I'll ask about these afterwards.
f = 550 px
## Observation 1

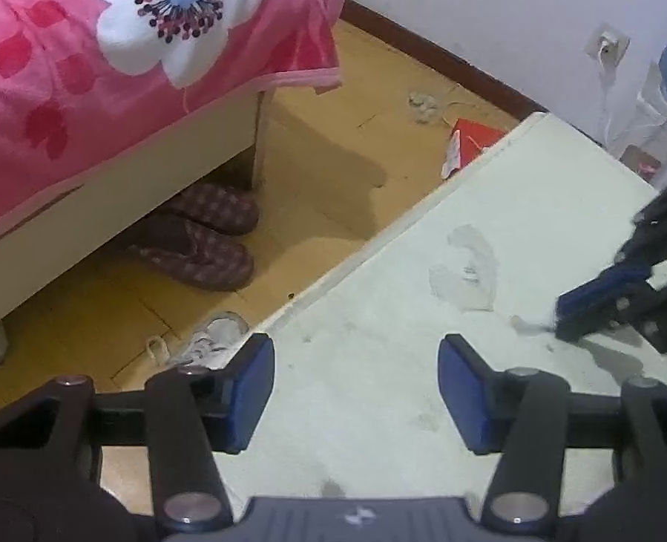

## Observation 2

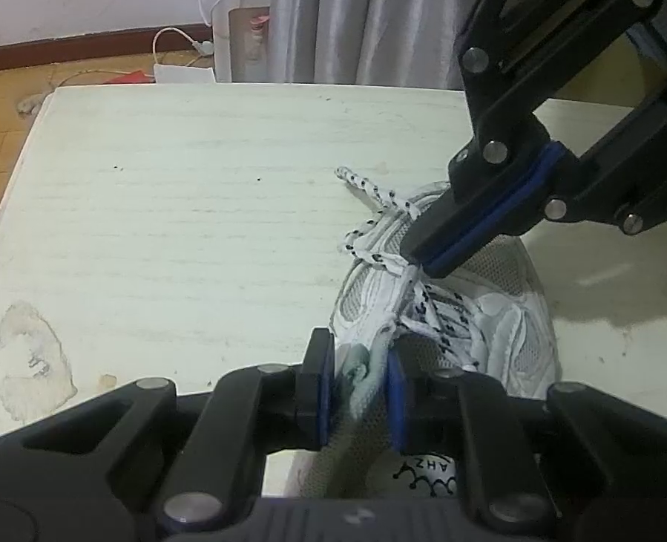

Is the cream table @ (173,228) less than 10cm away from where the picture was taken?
No.
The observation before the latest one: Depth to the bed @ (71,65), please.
54cm, roughly.
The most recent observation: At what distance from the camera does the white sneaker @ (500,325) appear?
Depth: 21cm.
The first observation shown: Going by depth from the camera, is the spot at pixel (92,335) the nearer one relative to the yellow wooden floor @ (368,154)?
Yes.
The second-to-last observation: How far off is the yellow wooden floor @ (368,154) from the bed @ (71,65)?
It comes to 79cm.
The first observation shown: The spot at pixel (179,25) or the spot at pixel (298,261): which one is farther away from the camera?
Looks like the spot at pixel (298,261).
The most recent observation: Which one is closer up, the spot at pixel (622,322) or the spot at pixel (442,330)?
The spot at pixel (442,330) is closer to the camera.
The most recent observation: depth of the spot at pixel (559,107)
The camera is 37cm from the spot at pixel (559,107).
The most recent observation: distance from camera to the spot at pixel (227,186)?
31cm or so.
